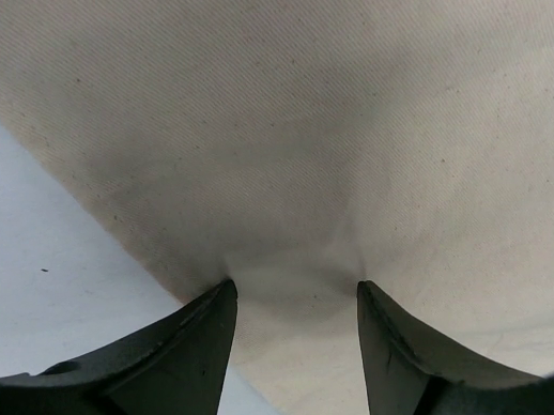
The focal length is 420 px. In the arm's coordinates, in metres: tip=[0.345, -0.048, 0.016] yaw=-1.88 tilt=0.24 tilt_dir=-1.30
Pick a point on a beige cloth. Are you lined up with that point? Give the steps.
Beige cloth: at (437, 139)
Spot straight below the gripper: (294, 286)
Gap right in the picture ≈ 0.042 m
Gap up in the picture ≈ 0.054 m
Picture right, in the arm's axes = (cos(yaw), sin(yaw)) = (cos(-1.88), sin(-1.88)) = (-0.304, -0.953)
Picture up, in the arm's axes = (-sin(yaw), cos(yaw)) = (0.953, -0.304)
Move = gap right · picture right + gap up · picture up = 0.042 · (-0.304, -0.953) + 0.054 · (0.953, -0.304) = (0.039, -0.056) m
Target = tip + move = (0.345, -0.048) + (0.039, -0.056) = (0.384, -0.104) m
Length of the move = √(0.039² + (-0.056)²) = 0.068 m
Lined up (within 0.02 m)? 0.068 ≥ 0.02, so no
